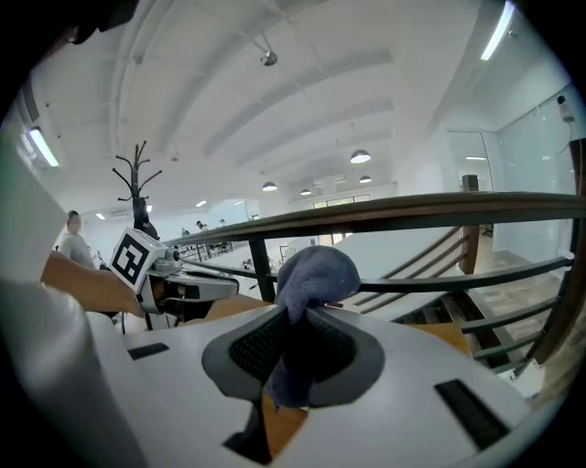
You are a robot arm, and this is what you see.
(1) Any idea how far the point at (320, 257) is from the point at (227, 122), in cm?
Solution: About 482 cm
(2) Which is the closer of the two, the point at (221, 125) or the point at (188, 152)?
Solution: The point at (221, 125)
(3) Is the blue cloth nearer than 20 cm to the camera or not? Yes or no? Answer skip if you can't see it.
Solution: Yes
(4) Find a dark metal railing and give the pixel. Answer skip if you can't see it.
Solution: (393, 215)
